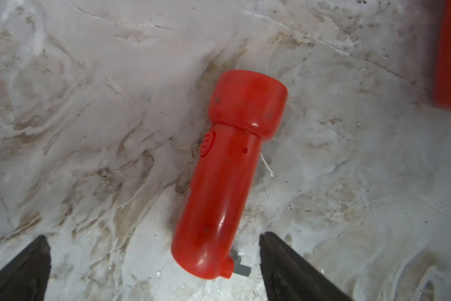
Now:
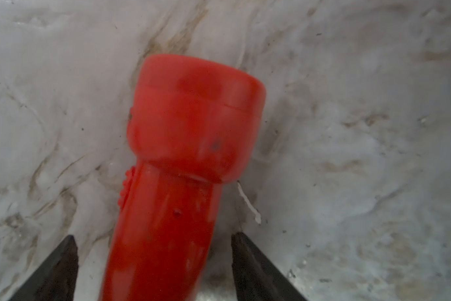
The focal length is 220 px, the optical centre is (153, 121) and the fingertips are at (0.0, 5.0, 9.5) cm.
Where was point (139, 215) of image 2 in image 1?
[218, 153]
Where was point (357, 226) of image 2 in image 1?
[325, 180]
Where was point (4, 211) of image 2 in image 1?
[97, 164]
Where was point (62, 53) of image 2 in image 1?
[149, 62]
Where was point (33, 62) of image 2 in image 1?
[128, 65]
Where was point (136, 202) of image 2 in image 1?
[215, 147]
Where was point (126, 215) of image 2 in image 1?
[210, 155]
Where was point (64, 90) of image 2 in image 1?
[149, 86]
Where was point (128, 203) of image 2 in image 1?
[212, 148]
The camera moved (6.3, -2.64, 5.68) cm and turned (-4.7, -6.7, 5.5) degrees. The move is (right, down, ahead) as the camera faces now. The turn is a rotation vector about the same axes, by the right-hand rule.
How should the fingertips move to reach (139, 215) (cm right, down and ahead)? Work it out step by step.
Same point in image 1: (218, 153)
Lens distortion: small
Without the rotation = (218, 153) rotated by (4.7, 6.7, -5.5) degrees = (249, 128)
Parallax in x = 249 - 139 = 110 px
Pixels from centre = 249 - 153 = 96 px
Depth = (focal length · move right - pixels from centre · move ahead) / parallax = (220 · 6.3 - 96 · 5.68) / 110 = (1386 - 545.28) / 110 = 840.72 / 110 = 7.6 cm
Right of the camera ≈ -0.5 cm
Down from the camera ≈ 3.1 cm
From the fingertips = (right, down, depth) - fingertips = (-0.5, 3.1, 7.6) - (0.0, 5.0, 9.5) = (-0.5, -1.9, -1.9) cm
Is that point where the fingertips would close? no
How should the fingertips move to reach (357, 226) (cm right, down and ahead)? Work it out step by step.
Same point in image 1: (325, 180)
Lens distortion: small
Without the rotation = (325, 180) rotated by (4.7, 6.7, -5.5) degrees = (372, 147)
Parallax in y = 147 - 226 = -79 px
Pixels from centre = 147 - 121 = 26 px
Depth = (focal length · move down - pixels from centre · move ahead) / parallax = (220 · (-2.64) - 26 · 5.68) / (-79) = (-580.8 - 147.68) / (-79) = -728.48 / (-79) = 9.2 cm
Right of the camera ≈ 8.6 cm
Down from the camera ≈ 4.1 cm
From the fingertips = (right, down, depth) - fingertips = (8.6, 4.1, 9.2) - (0.0, 5.0, 9.5) = (8.6, -0.9, -0.3) cm
Is that point where the fingertips would close? no
